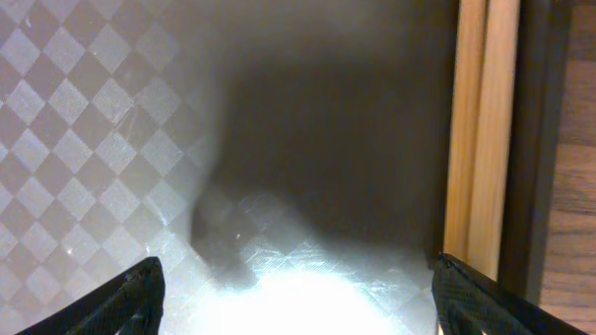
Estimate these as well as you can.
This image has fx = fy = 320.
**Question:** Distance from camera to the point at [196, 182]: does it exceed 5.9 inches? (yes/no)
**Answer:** No.

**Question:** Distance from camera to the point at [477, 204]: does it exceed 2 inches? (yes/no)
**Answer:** Yes.

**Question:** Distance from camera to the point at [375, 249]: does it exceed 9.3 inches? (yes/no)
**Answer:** No.

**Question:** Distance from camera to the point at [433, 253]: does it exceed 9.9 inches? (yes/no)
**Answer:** No.

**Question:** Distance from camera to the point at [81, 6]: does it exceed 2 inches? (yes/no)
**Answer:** Yes.

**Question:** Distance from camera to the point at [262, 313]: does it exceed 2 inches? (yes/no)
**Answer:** Yes.

